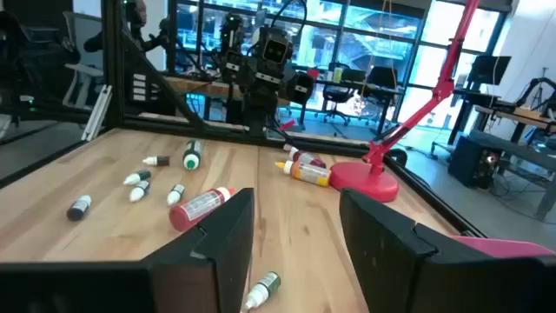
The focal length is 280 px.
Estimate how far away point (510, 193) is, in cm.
335.9
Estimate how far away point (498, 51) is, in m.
3.71
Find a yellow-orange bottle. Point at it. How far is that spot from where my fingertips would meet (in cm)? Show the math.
Where the fingertips would meet: pixel (303, 203), depth ≈ 10.9 cm
Yellow-orange bottle: pixel (307, 173), depth ≈ 57.5 cm
Ahead = object depth - fingertip depth = 57.5 - 10.9 = 46.6 cm
Right of the fingertips ≈ 5.4 cm
Down from the fingertips ≈ 1.9 cm
Total distance = sqrt(ahead^2 + right^2 + down^2) = sqrt(46.6^2 + 5.4^2 + 1.9^2) = 47.0 cm
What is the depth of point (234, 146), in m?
0.72
